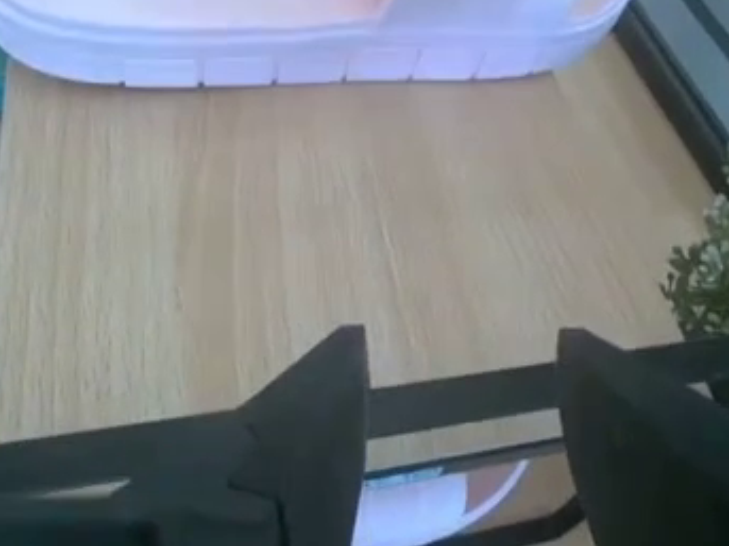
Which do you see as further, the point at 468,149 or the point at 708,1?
the point at 708,1

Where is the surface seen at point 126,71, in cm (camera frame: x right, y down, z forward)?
(-7.7, -6.6, 22.7)

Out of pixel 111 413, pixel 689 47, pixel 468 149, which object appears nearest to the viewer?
pixel 111 413

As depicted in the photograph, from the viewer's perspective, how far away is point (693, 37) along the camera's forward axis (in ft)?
6.476

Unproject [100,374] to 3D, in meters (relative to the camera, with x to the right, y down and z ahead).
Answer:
(-0.068, 0.026, 0.181)

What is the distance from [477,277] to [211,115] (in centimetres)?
10.5

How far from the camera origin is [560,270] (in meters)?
0.220

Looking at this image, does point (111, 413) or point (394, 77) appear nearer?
point (111, 413)

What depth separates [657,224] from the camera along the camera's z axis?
0.235m

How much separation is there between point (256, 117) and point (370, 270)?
0.071 m

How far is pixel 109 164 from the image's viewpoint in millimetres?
219

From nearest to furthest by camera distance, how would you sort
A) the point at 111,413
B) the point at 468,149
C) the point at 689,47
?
the point at 111,413, the point at 468,149, the point at 689,47

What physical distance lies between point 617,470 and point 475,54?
0.201 metres

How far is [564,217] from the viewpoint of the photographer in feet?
0.762

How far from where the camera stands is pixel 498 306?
21.0 cm

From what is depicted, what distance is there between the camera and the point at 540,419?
7.36 inches

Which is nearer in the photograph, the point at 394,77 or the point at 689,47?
the point at 394,77

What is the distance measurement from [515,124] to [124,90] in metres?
0.139

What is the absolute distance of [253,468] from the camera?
0.217ft

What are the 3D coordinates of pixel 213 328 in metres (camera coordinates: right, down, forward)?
(-0.041, 0.015, 0.194)

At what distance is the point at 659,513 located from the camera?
7.2 centimetres

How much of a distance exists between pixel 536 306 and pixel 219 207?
0.337 ft

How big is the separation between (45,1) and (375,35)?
4.07 inches
